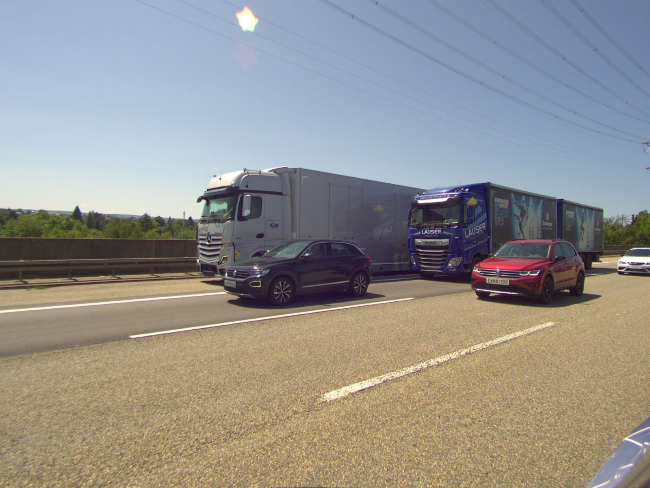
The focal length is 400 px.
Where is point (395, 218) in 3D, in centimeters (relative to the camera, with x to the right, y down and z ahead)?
(320, -109, 1835)

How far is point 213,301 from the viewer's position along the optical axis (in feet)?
32.0

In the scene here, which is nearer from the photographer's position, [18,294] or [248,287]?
[248,287]

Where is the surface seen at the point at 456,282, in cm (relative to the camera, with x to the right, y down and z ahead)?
(498, 138, 1541)

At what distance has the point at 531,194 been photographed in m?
19.4

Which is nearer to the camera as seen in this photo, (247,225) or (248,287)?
(248,287)

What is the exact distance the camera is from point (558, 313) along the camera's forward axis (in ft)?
28.9

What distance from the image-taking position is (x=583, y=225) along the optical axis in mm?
24346

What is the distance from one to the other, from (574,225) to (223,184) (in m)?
20.1

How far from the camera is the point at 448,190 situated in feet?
53.0

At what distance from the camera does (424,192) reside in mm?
17200

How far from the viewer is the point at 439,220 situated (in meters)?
17.4

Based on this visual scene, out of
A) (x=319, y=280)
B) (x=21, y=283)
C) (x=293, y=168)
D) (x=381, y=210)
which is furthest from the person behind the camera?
(x=381, y=210)

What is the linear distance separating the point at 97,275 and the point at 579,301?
15186 millimetres

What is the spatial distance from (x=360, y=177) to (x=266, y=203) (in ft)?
16.3

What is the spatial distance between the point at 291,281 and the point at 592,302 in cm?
777

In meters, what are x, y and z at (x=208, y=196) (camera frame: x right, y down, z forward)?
(-4.25, -1.68, 14.60)

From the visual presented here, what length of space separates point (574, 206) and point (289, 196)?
17.9 metres

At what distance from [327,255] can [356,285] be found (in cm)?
124

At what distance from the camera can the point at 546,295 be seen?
10.2 metres

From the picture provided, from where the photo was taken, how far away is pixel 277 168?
1439 cm

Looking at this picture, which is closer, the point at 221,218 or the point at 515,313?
the point at 515,313

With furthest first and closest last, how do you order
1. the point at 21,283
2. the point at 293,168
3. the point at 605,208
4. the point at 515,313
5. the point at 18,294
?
1. the point at 605,208
2. the point at 293,168
3. the point at 21,283
4. the point at 18,294
5. the point at 515,313
